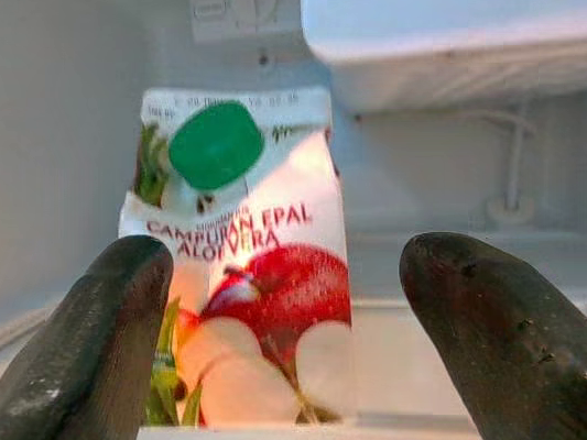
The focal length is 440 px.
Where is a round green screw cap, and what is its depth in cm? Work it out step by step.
Location: (218, 143)
Opposite edges: (176, 170), (254, 123)
Size in pixels = sqrt((254 - 176)**2 + (170 - 123)**2) = 91 px
Real size ~ 2.9 cm
Distance from the camera = focal length * real size / size in pixels = 440 * 2.9 / 91 = 14.0 cm
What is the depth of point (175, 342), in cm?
12.3
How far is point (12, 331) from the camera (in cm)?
20.6
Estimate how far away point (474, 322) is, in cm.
7.6
